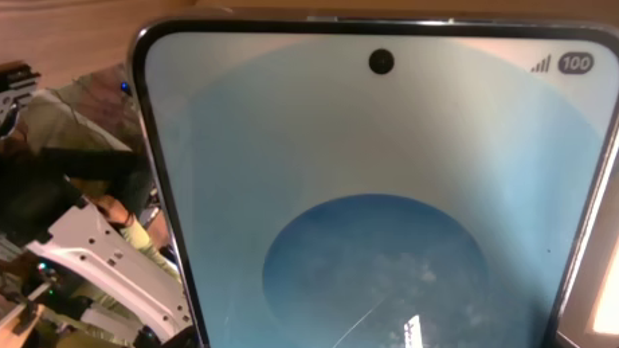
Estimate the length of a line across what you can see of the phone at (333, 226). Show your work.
Actual size ≈ 7.0 cm
Endpoints: (171, 226), (590, 226)
Size in pixels = 590 - 171 = 419 px
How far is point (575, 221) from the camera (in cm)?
7.1
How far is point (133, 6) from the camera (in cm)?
63.5
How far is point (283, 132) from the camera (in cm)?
6.6
